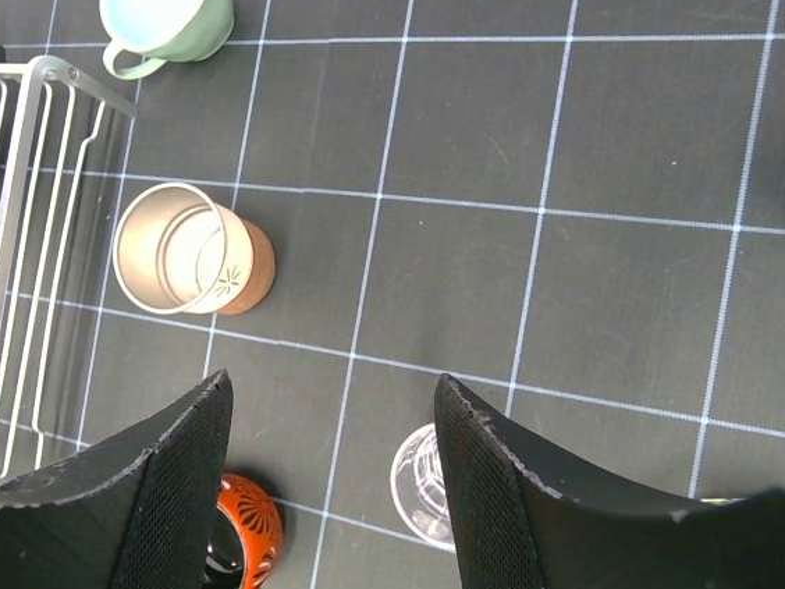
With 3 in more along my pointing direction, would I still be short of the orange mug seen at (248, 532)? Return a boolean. false
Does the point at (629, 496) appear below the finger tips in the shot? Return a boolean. true
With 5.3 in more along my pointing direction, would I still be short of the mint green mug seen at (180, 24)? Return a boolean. true
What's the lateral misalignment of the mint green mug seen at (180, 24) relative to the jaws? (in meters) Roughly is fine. 0.10 m to the left
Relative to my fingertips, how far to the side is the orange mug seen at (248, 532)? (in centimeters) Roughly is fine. 5 cm to the left
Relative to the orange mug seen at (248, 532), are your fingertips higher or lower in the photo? higher
